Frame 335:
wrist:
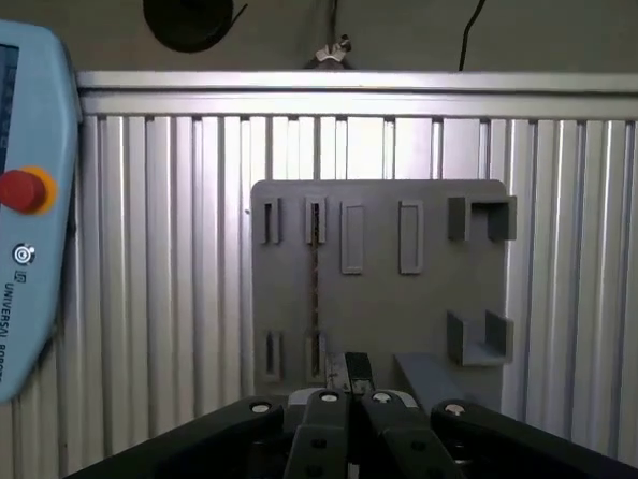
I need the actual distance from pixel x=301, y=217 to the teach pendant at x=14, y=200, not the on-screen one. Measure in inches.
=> 8.2
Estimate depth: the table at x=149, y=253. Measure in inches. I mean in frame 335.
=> 13.9
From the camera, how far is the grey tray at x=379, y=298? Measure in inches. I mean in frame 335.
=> 13.8
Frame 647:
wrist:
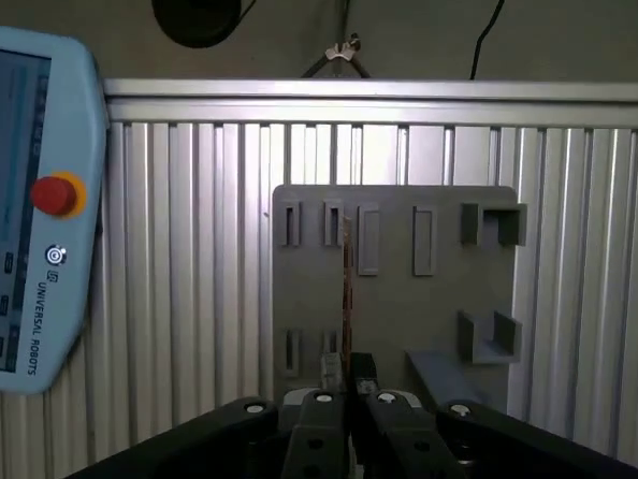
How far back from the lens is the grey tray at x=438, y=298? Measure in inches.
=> 14.4
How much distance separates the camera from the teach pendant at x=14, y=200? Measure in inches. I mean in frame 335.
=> 11.7
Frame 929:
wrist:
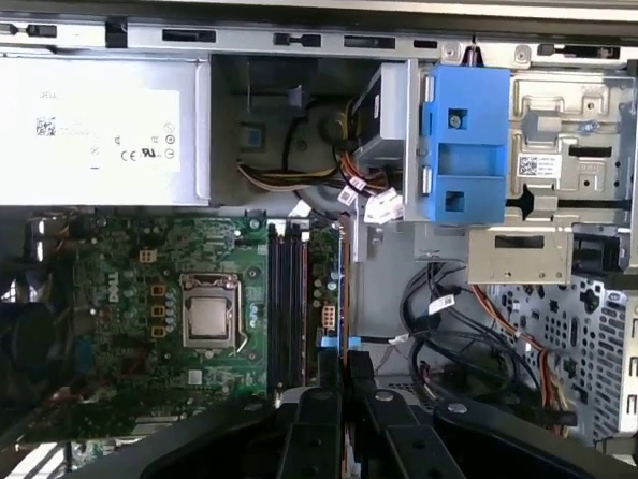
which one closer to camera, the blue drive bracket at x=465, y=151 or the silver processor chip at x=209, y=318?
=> blue drive bracket
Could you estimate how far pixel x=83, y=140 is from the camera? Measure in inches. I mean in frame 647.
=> 12.8
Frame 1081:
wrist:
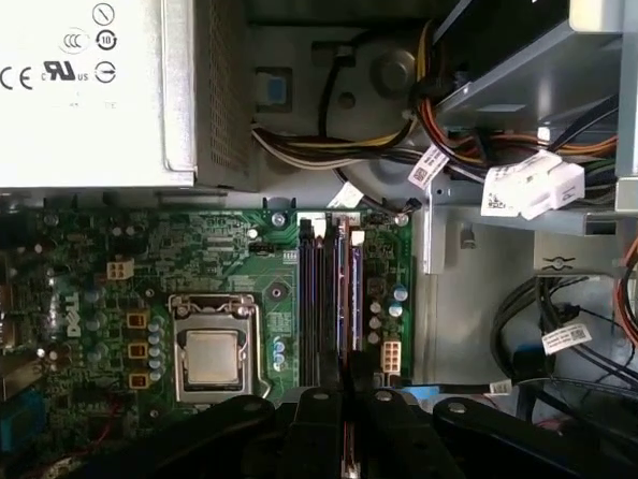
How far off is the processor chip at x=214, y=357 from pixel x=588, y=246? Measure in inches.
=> 8.3
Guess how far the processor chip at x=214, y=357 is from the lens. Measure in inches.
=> 9.8
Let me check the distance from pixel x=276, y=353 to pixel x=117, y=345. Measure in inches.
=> 3.8
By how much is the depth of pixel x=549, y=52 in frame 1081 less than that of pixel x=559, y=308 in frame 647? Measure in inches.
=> 10.1
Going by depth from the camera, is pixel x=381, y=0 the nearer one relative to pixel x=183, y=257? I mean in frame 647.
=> No
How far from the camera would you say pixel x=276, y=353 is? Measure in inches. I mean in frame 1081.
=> 10.1
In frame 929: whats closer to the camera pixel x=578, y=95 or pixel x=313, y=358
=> pixel x=578, y=95
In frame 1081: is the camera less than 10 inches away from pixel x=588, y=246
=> Yes
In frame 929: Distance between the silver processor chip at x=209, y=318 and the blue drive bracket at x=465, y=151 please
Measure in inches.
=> 9.9
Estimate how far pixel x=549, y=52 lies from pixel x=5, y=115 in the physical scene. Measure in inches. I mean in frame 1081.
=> 5.6
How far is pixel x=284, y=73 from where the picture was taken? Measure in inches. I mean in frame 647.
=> 45.5
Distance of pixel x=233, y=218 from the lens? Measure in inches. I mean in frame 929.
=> 14.5
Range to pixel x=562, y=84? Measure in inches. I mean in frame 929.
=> 9.2
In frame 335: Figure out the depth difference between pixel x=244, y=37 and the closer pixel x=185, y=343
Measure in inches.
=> 30.2
